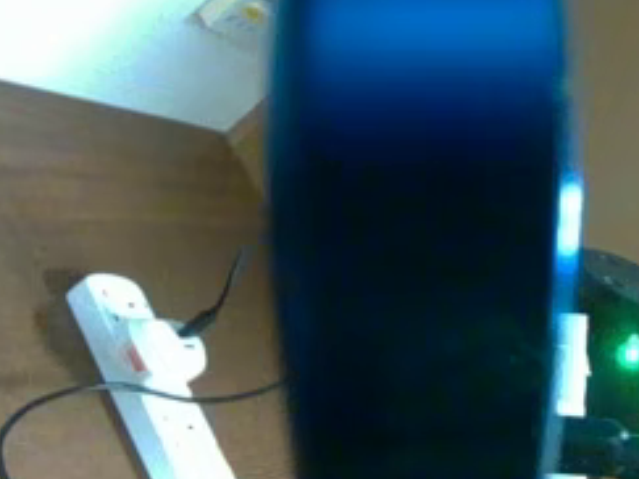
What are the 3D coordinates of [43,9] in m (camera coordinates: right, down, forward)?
(-0.218, -0.184, 0.733)

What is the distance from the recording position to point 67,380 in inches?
24.19

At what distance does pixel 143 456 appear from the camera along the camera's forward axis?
62.2 centimetres

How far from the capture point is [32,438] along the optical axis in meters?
0.558

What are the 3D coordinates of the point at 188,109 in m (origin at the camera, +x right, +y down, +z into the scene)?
(-0.142, -0.143, 0.991)

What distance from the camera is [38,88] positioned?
0.815 m

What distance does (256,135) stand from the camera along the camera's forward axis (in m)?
1.110

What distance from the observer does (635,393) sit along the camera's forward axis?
0.254 metres

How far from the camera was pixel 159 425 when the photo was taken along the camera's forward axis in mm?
620

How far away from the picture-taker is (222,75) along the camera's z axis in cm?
96.7

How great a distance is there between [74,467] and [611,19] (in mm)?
667

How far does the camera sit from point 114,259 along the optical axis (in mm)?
748

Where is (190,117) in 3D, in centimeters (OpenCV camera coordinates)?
(-14.3, -13.8, 101.2)
